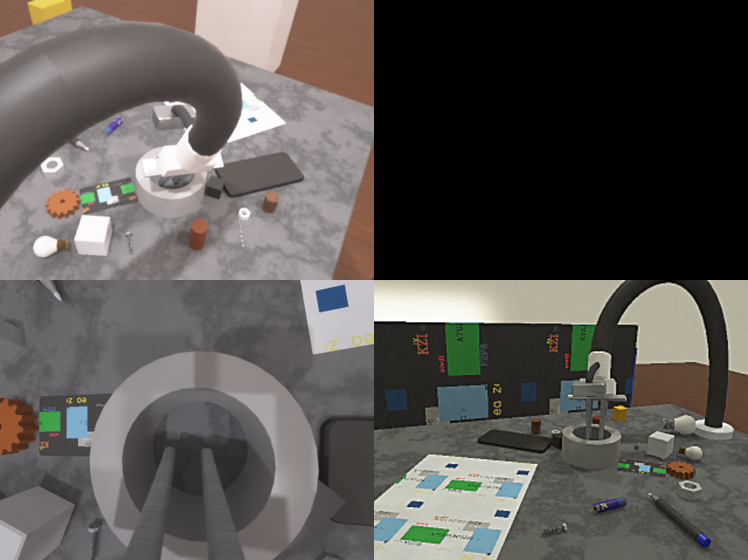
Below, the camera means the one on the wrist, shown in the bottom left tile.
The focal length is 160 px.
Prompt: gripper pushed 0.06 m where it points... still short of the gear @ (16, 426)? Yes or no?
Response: no

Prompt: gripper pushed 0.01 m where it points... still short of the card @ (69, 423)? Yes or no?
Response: yes

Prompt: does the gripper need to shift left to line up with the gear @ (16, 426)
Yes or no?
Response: yes

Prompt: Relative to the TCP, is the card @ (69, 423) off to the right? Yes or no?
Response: no

